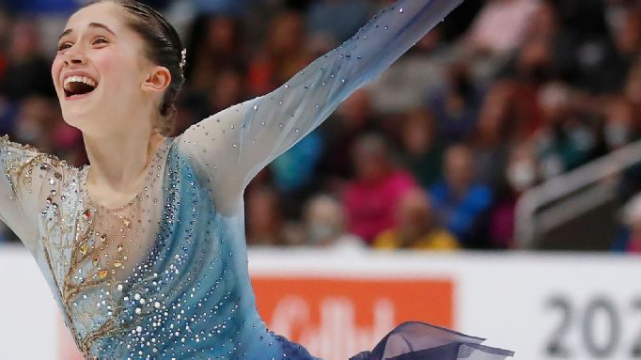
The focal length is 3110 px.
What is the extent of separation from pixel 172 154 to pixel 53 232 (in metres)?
0.29

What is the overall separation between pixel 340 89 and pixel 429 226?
8693mm

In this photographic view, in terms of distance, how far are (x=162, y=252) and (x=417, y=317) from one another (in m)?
7.27

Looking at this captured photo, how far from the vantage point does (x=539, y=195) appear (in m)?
15.0

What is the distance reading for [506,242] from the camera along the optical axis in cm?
1482

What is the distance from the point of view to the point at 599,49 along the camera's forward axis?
643 inches

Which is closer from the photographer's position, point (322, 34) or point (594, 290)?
point (594, 290)

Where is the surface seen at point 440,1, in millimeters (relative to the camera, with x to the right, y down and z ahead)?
(219, -327, 5702)

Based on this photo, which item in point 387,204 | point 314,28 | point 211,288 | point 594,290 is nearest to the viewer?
point 211,288

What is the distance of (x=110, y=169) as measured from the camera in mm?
5939

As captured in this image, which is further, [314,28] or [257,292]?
[314,28]

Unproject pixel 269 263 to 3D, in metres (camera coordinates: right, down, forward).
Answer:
(-0.22, 0.36, 13.53)

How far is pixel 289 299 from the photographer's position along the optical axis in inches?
527

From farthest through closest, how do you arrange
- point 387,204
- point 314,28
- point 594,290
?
1. point 314,28
2. point 387,204
3. point 594,290

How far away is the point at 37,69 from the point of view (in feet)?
59.9

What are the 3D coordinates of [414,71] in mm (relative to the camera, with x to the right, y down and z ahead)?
(550, -630, 18151)

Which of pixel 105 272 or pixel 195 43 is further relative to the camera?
pixel 195 43

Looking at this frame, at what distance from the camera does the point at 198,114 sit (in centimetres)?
1678

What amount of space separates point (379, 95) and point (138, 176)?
12.4 metres

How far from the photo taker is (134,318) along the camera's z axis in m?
5.76

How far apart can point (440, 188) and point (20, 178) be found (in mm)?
9681

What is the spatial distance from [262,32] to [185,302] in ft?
42.5

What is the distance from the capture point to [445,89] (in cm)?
1706
